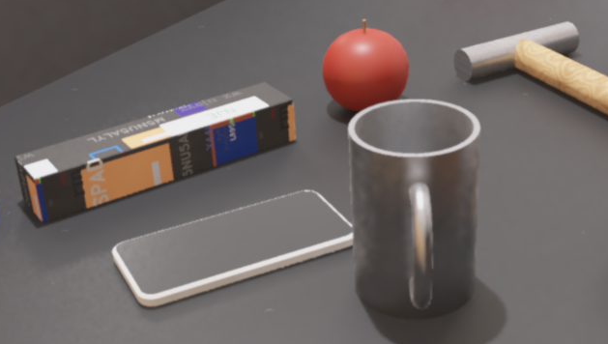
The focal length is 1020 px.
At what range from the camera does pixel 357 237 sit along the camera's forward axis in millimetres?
572

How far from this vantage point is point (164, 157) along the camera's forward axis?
0.719 meters

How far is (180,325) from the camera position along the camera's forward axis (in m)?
0.578

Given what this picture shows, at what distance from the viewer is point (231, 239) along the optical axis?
641mm

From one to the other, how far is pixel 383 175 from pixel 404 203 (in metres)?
0.019

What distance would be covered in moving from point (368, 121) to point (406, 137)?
0.029 m

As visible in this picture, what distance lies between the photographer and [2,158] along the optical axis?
2.546 ft

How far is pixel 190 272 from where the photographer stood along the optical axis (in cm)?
61.1

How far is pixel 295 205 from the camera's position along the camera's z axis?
0.674m

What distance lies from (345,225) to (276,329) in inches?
4.09

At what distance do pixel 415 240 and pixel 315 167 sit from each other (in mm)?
235

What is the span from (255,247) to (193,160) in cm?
12.7

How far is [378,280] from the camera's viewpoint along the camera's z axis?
1.865ft

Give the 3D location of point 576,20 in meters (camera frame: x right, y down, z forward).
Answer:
(0.254, -0.141, 0.964)

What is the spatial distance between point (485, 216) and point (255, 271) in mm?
157

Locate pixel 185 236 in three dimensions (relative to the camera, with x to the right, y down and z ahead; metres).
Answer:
(-0.075, 0.041, 0.647)

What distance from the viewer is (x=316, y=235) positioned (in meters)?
0.640

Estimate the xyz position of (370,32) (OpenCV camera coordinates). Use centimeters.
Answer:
(5.1, -10.8, 79.3)
